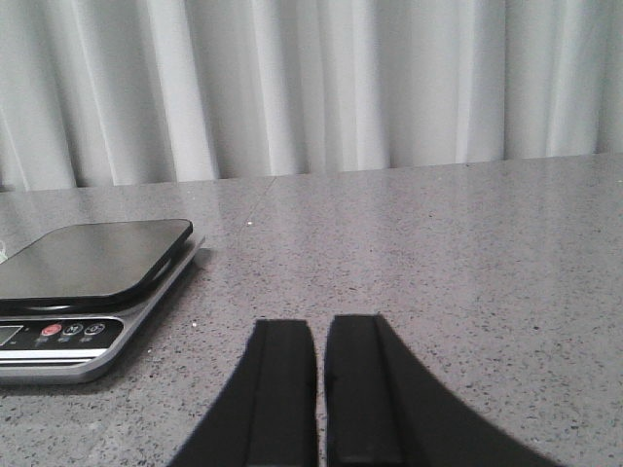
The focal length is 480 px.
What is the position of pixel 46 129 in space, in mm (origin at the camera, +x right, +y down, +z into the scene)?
(-400, -141, 738)

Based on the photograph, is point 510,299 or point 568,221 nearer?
point 510,299

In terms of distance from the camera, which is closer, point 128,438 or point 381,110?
point 128,438

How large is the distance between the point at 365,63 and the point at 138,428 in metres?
0.544

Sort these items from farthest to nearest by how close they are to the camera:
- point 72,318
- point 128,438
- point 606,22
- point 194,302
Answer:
point 606,22 → point 194,302 → point 72,318 → point 128,438

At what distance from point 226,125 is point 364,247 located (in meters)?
0.376

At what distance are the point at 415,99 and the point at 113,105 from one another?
44.1 cm

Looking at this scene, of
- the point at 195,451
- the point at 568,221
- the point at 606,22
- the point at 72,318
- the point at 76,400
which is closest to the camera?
the point at 195,451

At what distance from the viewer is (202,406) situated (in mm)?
260

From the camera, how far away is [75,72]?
28.28 inches

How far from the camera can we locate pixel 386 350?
90 mm

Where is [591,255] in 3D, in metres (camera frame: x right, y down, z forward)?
(0.225, 0.026, 0.386)

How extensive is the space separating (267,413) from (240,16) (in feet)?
2.219

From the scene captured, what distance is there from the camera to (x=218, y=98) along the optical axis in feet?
2.336

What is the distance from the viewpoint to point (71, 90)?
0.732 meters

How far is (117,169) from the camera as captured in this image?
749mm

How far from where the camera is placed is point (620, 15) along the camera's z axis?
61.3 cm

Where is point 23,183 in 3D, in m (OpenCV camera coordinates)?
(-0.459, -0.063, 0.779)

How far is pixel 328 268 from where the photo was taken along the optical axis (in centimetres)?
40.6

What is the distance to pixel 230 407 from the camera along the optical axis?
75 mm

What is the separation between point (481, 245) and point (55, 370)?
0.336m

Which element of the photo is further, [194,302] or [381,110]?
[381,110]

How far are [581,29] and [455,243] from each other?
386 mm
